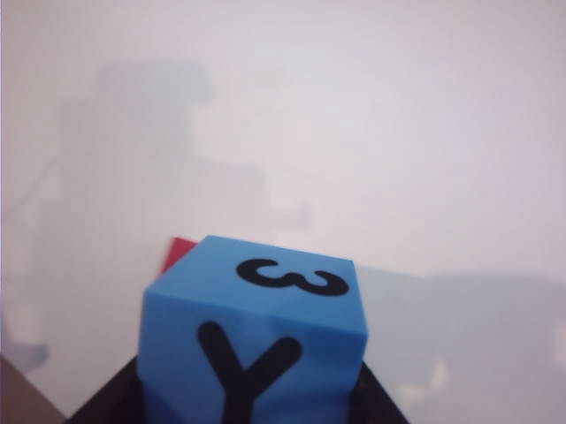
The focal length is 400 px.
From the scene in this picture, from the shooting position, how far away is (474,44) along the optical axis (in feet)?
0.960

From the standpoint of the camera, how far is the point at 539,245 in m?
0.265

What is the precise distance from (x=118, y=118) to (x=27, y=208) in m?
0.098

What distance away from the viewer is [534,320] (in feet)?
0.844

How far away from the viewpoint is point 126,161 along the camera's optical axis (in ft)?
1.010

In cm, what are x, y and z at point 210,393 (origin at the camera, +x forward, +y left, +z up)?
(9.2, 1.8, -4.2)

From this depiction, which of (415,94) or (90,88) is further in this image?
(90,88)

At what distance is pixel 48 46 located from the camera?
333mm

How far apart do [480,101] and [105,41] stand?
0.960 ft

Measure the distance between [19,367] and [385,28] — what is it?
0.365 meters

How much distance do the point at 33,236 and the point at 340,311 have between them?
293 mm

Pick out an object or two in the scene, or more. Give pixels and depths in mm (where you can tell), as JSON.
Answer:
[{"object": "blue block", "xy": [252, 336], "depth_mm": 91}, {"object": "red block", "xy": [179, 252]}]

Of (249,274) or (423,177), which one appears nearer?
(249,274)

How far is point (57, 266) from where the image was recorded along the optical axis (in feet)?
0.983

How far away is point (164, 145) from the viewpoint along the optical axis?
1.006ft

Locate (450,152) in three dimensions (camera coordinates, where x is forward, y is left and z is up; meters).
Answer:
(0.281, -0.113, 0.041)

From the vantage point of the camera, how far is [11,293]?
0.300 meters
